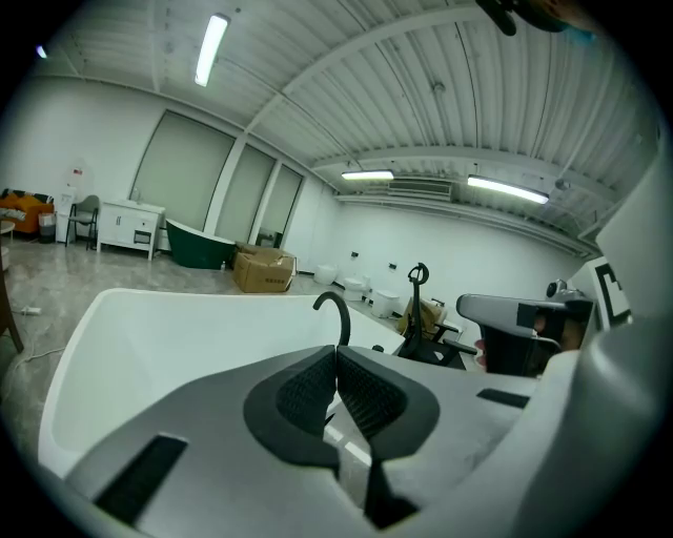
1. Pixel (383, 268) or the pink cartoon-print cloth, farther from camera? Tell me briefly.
I can't find the pink cartoon-print cloth in this picture.
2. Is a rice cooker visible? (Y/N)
N
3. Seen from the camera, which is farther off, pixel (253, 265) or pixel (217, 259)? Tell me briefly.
Of the two, pixel (253, 265) and pixel (217, 259), the farther is pixel (217, 259).
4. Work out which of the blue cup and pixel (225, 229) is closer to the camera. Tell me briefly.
The camera can't see the blue cup from here.
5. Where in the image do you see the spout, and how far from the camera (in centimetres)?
(342, 310), 39 centimeters
